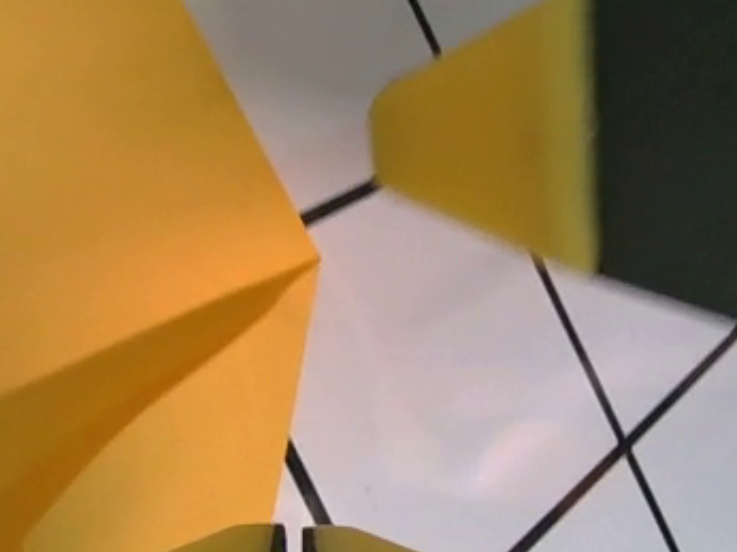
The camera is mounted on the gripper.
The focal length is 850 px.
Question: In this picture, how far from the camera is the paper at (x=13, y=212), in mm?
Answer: 162

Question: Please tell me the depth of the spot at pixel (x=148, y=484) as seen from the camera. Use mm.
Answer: 167

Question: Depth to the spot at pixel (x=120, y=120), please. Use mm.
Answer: 180

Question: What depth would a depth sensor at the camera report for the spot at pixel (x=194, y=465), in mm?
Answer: 174

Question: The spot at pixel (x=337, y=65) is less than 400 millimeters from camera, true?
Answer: Yes

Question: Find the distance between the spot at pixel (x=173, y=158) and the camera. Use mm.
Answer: 186

